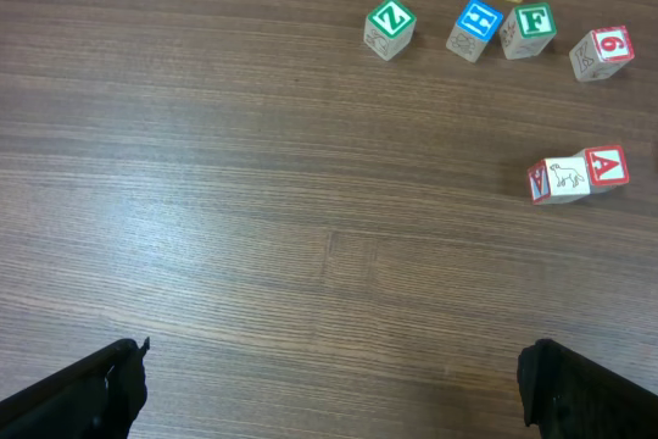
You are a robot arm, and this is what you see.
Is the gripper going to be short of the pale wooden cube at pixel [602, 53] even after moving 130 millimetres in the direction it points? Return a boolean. True
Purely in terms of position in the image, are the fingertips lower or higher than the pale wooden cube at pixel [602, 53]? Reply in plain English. In the image, the fingertips appear lower than the pale wooden cube at pixel [602, 53].
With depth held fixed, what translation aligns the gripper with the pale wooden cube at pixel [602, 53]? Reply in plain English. Translate 207 millimetres to the right and 55 millimetres up.
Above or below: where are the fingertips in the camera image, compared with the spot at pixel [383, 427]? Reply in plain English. The fingertips appear above the spot at pixel [383, 427] in the camera image.
